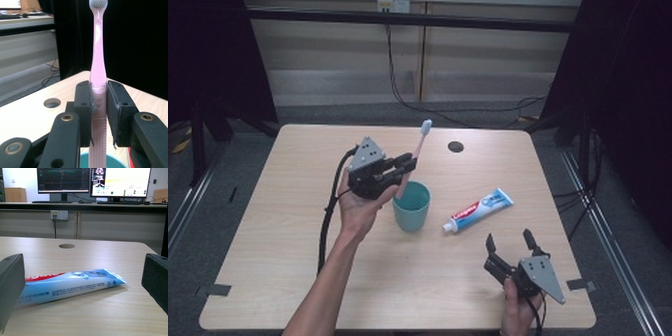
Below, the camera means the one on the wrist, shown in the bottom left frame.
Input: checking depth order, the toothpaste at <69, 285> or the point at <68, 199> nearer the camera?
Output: The toothpaste at <69, 285>.
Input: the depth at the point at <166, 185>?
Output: Approximately 260.0 cm.
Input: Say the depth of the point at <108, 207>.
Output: Approximately 107.6 cm.
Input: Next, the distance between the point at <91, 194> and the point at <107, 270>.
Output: Approximately 155.2 cm.
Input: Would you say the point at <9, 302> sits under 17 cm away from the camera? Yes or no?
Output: Yes.
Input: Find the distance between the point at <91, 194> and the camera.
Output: Approximately 168.7 cm.
